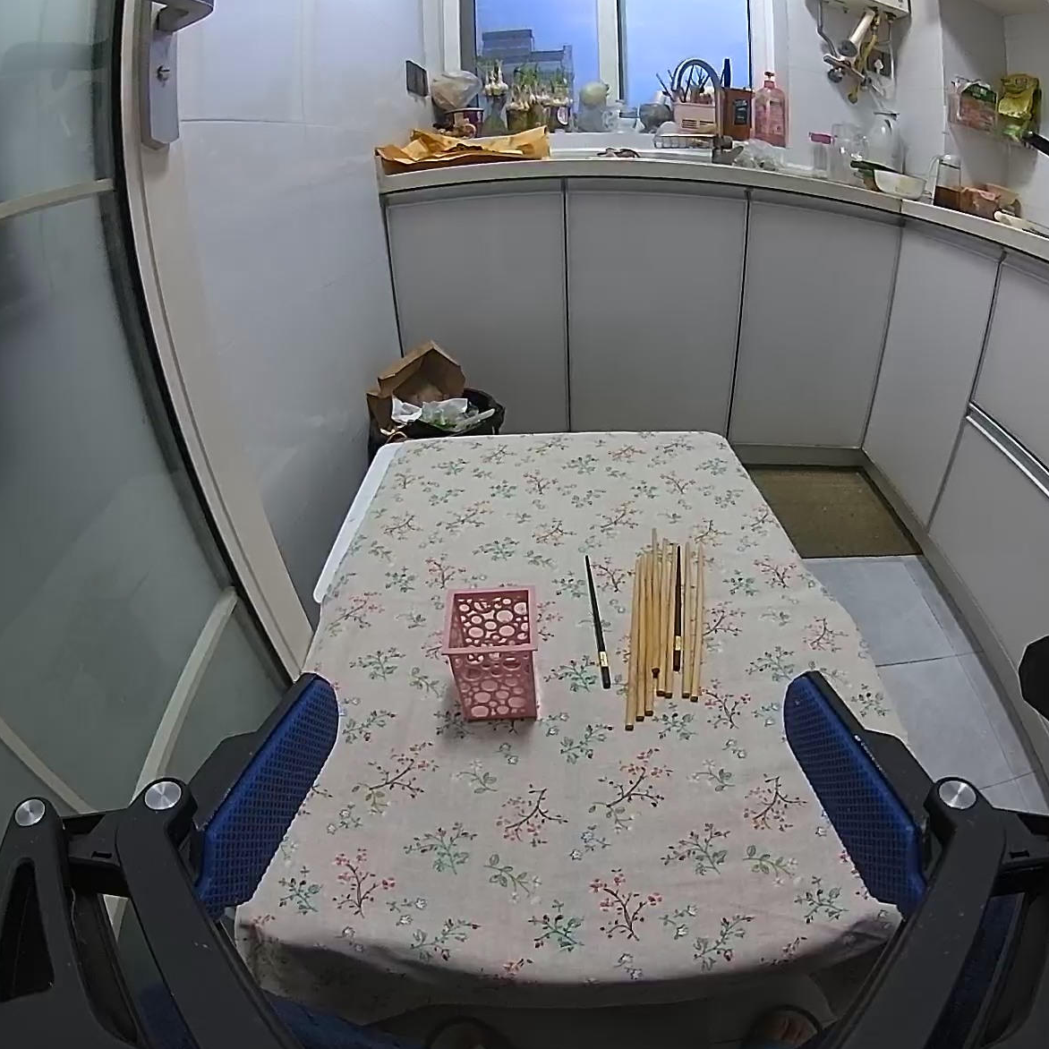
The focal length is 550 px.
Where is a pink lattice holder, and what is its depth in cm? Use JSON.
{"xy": [486, 622], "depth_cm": 49.6}
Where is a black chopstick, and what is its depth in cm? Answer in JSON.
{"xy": [586, 558], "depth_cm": 67.2}
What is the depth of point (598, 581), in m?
0.639
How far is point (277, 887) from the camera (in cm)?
32.4
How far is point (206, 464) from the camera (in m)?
0.386
